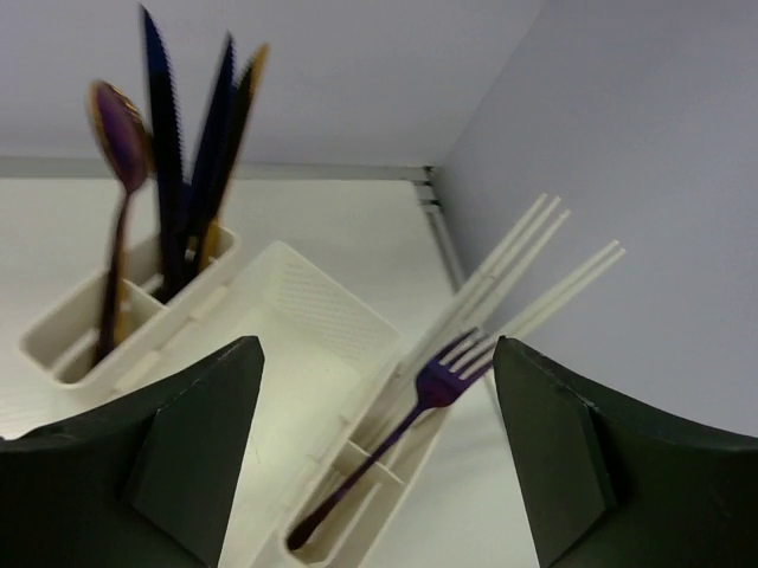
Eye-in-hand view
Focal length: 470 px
Q1. Report fingertip-to-white organizer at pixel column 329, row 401 range. (Unit: meters)
A1. 0.269 m.

Q2. Given the gripper's current pointing direction, how far ahead of the fingertips is the purple fork in meters?
A2. 0.044 m.

Q3. sideways move needed to align with the purple fork in meters?
A3. Right: 0.040 m.

